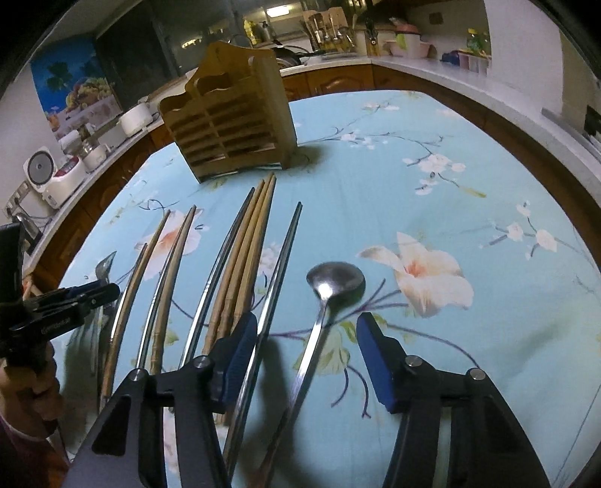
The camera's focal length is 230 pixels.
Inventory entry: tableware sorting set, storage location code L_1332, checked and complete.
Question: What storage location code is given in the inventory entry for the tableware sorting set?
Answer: The storage location code is L_1332.

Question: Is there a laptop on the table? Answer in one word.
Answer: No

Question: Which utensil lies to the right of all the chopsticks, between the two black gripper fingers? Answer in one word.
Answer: Spoon

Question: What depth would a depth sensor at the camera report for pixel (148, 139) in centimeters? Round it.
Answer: 111 centimeters

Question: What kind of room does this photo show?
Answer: It shows a kitchen with counters and wooden cabinets.

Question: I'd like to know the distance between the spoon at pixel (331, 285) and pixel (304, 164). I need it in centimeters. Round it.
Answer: 16 centimeters

